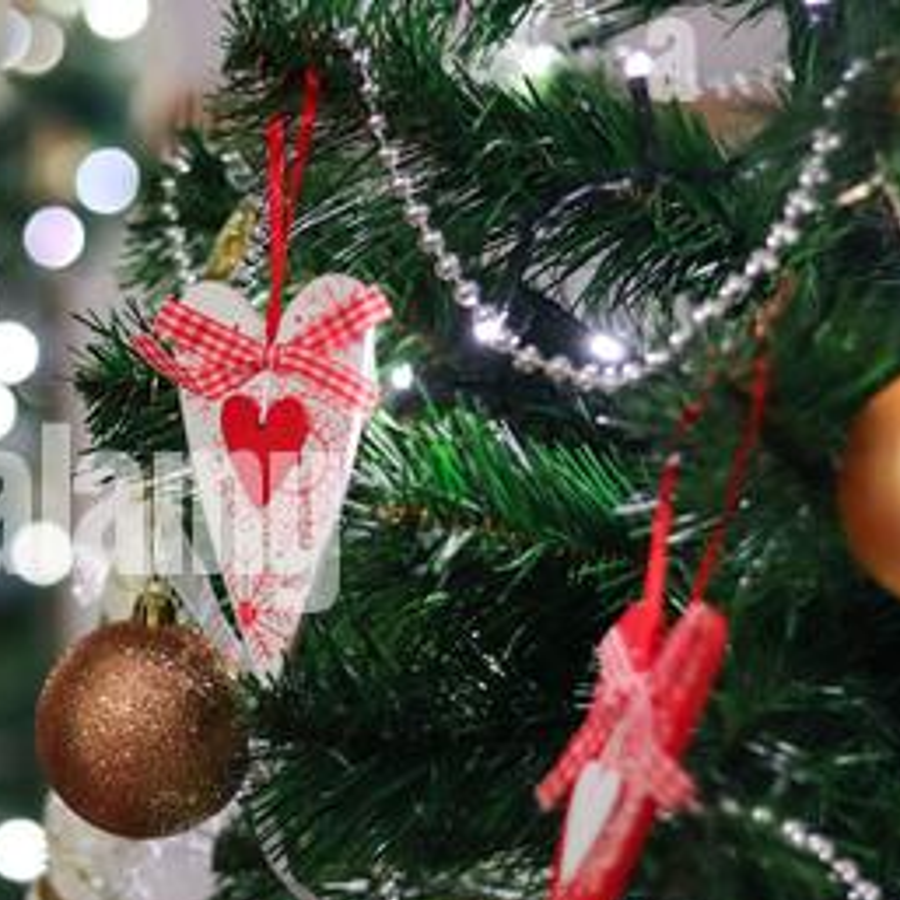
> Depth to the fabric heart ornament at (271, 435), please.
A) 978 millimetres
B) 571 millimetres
A
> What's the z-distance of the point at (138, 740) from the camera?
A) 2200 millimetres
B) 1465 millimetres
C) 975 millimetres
C
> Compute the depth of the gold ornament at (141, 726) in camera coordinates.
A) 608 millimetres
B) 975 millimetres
B
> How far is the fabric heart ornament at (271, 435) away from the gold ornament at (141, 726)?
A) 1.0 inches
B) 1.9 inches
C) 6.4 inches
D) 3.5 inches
D
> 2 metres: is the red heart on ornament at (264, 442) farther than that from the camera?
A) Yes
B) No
B
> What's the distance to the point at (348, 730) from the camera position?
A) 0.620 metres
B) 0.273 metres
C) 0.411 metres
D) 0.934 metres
D
